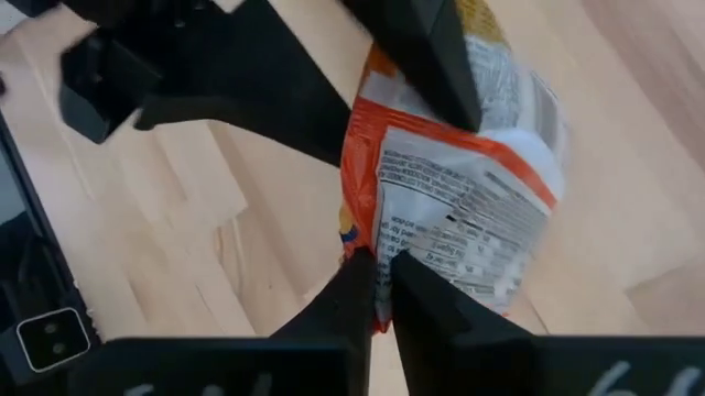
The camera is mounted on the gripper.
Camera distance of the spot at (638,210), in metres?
0.195 m
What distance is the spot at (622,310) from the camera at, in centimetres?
19.8 cm
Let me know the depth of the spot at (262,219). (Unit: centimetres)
26.5 cm
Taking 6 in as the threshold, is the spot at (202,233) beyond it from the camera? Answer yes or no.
yes
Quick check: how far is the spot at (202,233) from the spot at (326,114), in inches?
8.1 in
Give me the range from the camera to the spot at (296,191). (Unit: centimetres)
25.6 cm
